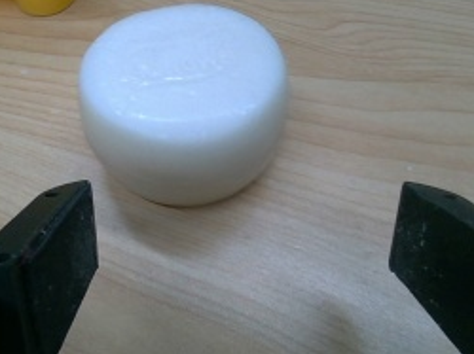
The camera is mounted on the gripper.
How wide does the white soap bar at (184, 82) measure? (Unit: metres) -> 0.060 m.
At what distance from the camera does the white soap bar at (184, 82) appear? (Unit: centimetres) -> 11.9 cm.
